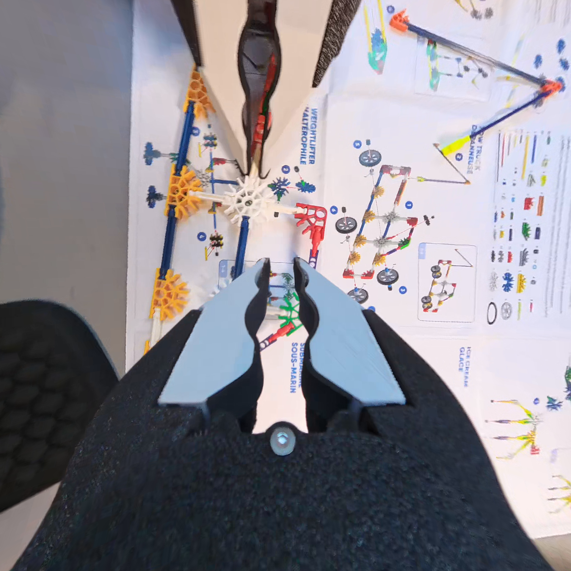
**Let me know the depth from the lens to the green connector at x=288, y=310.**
Around 19.1 cm

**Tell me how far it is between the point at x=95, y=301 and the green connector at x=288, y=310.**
Around 14.3 cm

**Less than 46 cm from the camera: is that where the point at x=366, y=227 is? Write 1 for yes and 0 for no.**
1

